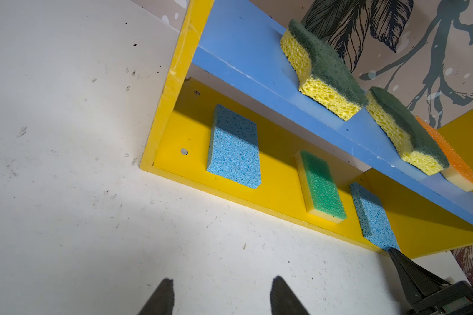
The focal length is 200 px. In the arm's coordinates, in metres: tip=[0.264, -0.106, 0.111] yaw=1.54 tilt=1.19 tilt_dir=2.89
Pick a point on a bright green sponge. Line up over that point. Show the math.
Bright green sponge: at (322, 186)
Where the gripper would land: (159, 310)
Error right in the image ~ 0.231 m
Error up in the image ~ 0.166 m
Image right, in the arm's axes = (cos(yaw), sin(yaw)) = (cos(1.54), sin(1.54)) = (0.031, 1.000)
Image up, in the arm's axes = (-sin(yaw), cos(yaw)) = (-1.000, 0.031)
Move = error right * image right + error up * image up = 0.231 * (0.031, 1.000) + 0.166 * (-1.000, 0.031) = (-0.159, 0.236) m
Target = tip + move = (0.264, -0.106) + (-0.159, 0.236) = (0.105, 0.130) m
Distance to move = sqrt((-0.159)**2 + 0.236**2) = 0.285 m
Lined up already (within 0.02 m)? 0.285 >= 0.02, so no
